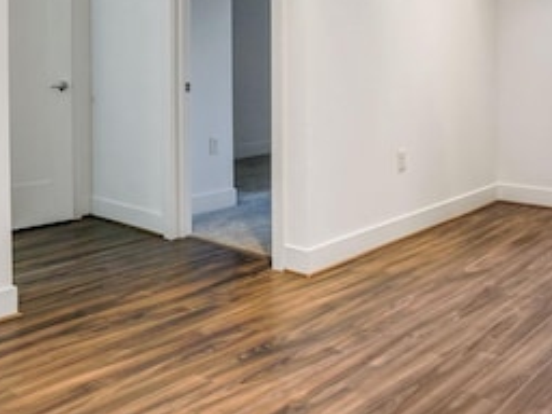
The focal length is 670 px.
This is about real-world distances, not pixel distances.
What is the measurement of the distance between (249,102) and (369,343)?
5.45m

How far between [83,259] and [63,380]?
4.93ft

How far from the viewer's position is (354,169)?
3.70 m

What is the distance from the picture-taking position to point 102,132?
4709 millimetres

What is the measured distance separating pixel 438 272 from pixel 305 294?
2.42 feet

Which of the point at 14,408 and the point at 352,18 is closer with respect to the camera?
the point at 14,408

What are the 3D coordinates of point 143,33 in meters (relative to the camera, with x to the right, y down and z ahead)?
(-0.83, -1.12, 4.25)

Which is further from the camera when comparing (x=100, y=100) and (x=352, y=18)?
(x=100, y=100)

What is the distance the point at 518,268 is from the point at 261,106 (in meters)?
4.91

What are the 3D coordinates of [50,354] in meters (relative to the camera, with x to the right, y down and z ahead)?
(-0.82, 0.53, 2.65)

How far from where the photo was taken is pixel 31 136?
4558mm

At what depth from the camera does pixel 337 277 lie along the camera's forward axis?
11.2ft

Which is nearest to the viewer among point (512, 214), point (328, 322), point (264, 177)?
point (328, 322)

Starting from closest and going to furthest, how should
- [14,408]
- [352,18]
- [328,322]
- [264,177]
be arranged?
[14,408], [328,322], [352,18], [264,177]

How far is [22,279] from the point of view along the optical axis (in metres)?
3.55

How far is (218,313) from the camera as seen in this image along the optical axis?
2.99 metres

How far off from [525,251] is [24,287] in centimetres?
264

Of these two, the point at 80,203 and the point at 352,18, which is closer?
the point at 352,18

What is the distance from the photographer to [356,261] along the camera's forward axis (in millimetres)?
3652

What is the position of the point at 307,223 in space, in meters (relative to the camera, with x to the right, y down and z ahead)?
(0.17, 0.07, 3.46)

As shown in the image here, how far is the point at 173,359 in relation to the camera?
101 inches

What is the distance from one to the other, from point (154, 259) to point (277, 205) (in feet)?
2.56

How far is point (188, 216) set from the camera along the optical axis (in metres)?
4.31
